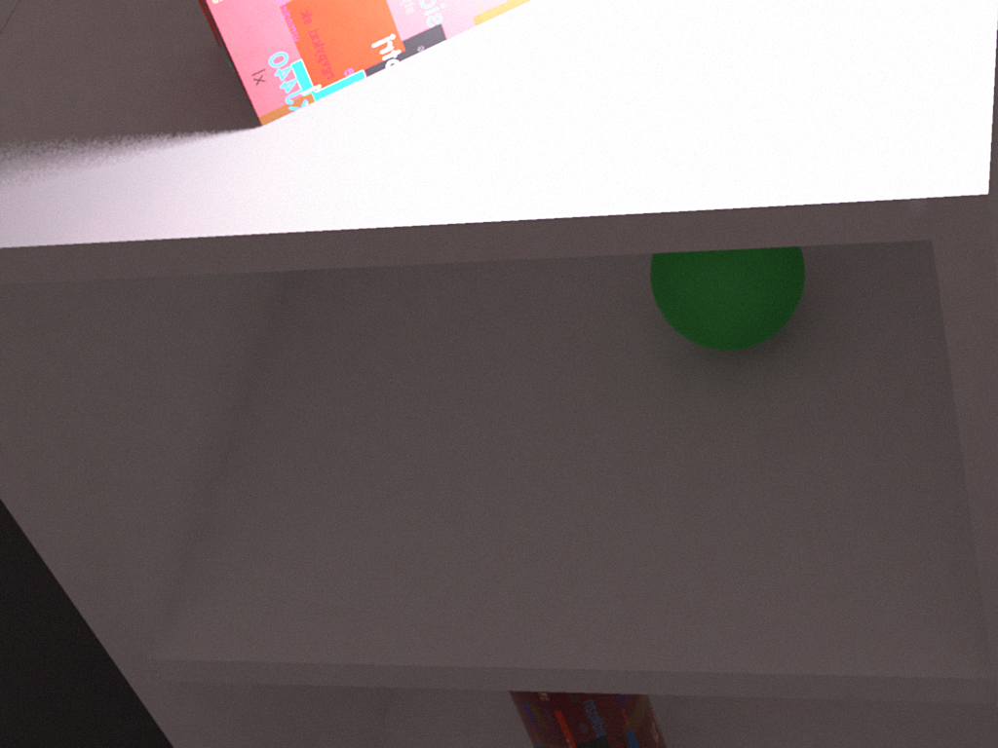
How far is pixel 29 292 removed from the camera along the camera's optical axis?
0.633 m

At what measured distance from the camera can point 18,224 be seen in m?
0.549

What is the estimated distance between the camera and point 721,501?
681 millimetres

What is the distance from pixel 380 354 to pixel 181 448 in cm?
9.4

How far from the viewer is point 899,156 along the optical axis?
1.557ft

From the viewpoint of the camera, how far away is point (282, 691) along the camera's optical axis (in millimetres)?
806

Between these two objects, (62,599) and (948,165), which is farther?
(62,599)

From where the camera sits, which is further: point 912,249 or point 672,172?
point 912,249

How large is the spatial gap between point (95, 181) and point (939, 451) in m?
0.302

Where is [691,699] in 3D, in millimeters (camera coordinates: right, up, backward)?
(86, -146, -874)

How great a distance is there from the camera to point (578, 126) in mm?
514

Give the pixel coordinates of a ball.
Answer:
(728, 293)

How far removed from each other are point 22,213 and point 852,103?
233mm

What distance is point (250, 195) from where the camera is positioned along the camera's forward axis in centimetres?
53.1

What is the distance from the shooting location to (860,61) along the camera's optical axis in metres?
0.502

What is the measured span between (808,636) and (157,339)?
0.849 ft

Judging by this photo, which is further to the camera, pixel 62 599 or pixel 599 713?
pixel 62 599

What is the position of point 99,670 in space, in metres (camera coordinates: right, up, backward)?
(-0.260, -0.193, -1.269)
